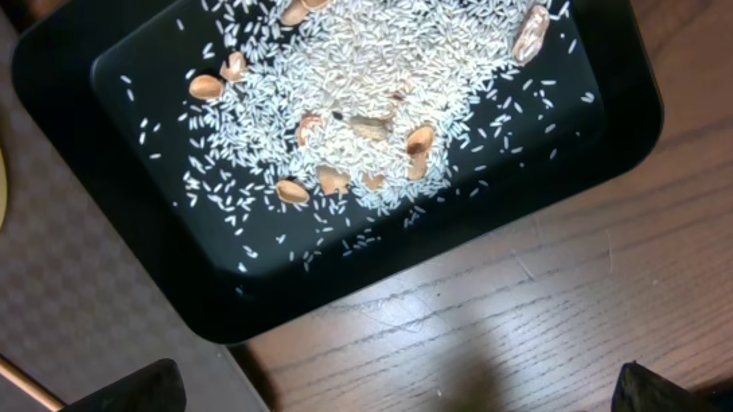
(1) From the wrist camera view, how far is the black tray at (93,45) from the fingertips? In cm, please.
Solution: 25.2 centimetres
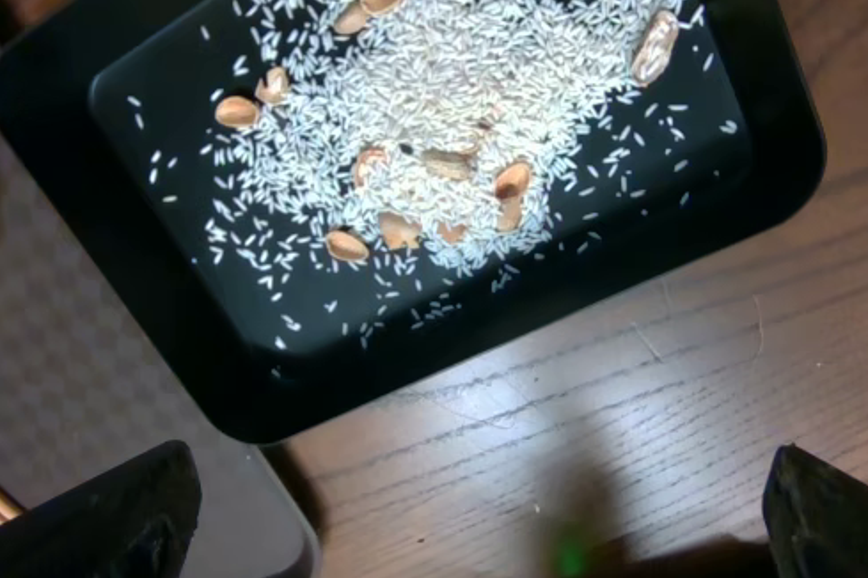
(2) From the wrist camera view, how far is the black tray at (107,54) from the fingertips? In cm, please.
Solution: 24.7 centimetres
